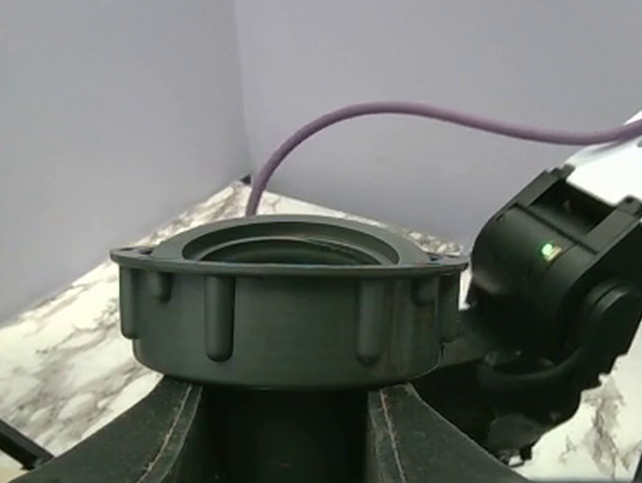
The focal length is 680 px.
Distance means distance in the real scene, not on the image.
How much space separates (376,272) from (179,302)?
1.28 inches

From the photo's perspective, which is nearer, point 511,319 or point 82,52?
point 511,319

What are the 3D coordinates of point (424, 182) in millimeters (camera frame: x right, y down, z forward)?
(153, -86, 1003)

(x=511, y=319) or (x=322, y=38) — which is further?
(x=322, y=38)

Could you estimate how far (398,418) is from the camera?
0.101 metres

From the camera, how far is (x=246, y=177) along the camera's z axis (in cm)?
118.6

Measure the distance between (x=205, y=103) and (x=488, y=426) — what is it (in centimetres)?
81.8

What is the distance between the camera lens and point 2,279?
2.703ft

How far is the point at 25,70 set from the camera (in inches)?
30.81

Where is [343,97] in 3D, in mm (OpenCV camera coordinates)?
(34, -212, 1017)

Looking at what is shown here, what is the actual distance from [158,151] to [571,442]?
0.677 meters

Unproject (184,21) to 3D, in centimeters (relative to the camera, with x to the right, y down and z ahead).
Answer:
(-19.3, -31.0, 97.2)

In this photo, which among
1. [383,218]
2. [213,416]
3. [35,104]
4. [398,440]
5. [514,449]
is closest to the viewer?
[398,440]

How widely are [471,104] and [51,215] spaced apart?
0.563 meters

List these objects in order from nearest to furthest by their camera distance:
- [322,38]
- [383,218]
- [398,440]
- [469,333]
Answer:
[398,440]
[469,333]
[322,38]
[383,218]

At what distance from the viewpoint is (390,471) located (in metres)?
0.083

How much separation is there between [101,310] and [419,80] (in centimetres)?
51.9

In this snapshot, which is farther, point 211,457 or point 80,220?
point 80,220

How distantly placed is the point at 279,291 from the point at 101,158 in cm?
85.7

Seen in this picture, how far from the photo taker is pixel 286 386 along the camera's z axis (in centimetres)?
10.8

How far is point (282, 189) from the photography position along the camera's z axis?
1174mm

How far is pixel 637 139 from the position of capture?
1.115 feet

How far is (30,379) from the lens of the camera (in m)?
0.739
